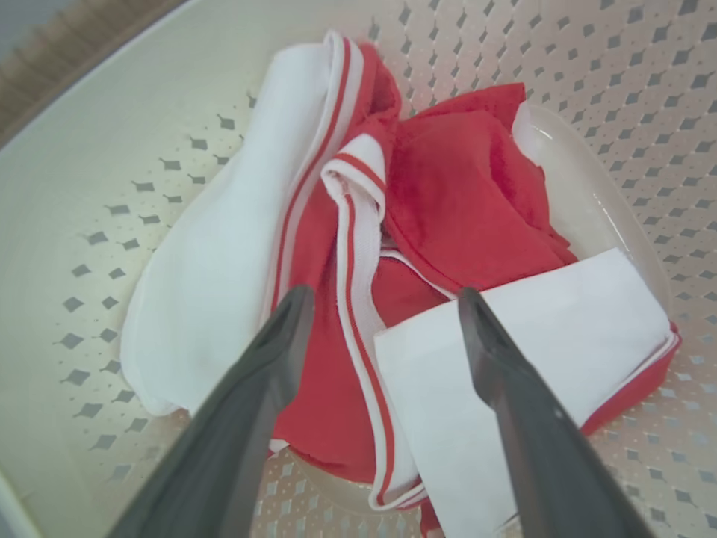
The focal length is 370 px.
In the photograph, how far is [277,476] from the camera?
0.193m

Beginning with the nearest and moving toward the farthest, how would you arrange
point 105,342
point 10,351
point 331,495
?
point 10,351 → point 105,342 → point 331,495

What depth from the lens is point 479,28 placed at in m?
0.151

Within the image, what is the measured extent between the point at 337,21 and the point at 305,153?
0.043 m

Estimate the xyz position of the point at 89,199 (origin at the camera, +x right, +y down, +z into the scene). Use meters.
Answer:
(-0.085, -0.022, 0.118)

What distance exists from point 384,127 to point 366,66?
0.070 feet

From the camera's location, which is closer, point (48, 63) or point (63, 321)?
point (48, 63)

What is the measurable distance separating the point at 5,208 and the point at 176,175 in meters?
0.048

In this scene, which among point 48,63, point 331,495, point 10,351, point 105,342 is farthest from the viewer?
point 331,495

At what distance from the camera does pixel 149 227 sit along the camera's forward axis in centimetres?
14.2

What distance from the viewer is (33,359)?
4.64 inches

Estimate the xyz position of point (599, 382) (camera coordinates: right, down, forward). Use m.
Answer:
(0.099, 0.047, 0.138)

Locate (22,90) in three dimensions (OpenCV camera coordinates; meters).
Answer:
(-0.079, -0.042, 0.087)

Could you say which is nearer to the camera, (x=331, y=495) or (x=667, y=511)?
(x=667, y=511)

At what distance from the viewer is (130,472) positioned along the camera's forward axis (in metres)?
0.138

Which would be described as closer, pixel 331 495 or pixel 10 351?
pixel 10 351

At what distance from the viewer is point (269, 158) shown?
126 mm

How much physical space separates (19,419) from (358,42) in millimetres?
166

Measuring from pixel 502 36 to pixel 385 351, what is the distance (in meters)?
0.148

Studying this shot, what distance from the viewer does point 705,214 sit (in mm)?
147

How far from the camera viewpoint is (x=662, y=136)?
15.0 centimetres

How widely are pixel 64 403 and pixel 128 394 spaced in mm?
27

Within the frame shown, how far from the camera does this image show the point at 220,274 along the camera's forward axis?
0.134 meters
